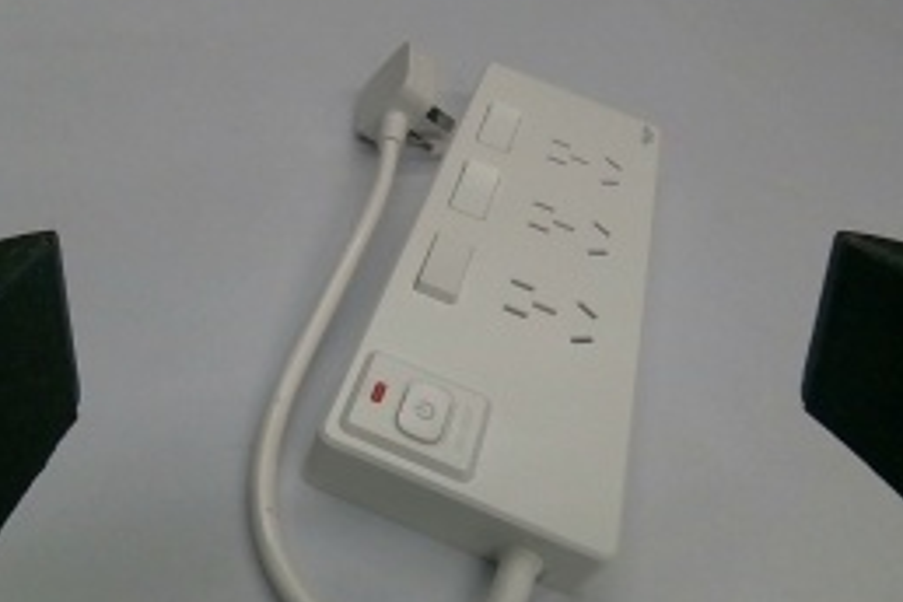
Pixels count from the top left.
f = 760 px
In a nearest-first ordering of the white plug located at (404, 103) and the square push-button switch located at (418, 411) by distance from the camera, would placing the square push-button switch located at (418, 411) first be correct or wrong?
Answer: Correct
With equal real widths, which would appear wider in the image: the square push-button switch located at (418, 411) or the white plug located at (404, 103)?
Answer: The square push-button switch
Plotting raw top-origin pixel (x, y) centers on a standard y-up chart, which point sits nearer the chart's top, the white plug located at (404, 103) or the square push-button switch located at (418, 411)?
Answer: The square push-button switch
